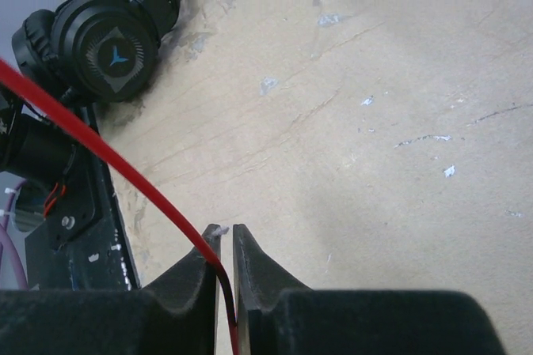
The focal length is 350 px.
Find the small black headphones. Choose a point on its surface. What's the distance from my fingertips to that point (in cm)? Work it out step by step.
Where the fingertips would meet: at (226, 230), depth ≈ 15.0 cm
Small black headphones: at (86, 45), depth ≈ 30.5 cm
Forward = object depth - fingertip depth = 30.5 - 15.0 = 15.5 cm
Right of the fingertips ≈ -12.6 cm
Down from the fingertips ≈ -15.0 cm
Distance = √(forward² + right² + down²) = √(15.5² + (-12.6)² + (-15.0)²) = 25.0 cm
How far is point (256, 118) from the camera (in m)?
0.281
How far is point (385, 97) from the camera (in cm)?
22.9
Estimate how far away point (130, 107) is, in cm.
37.8
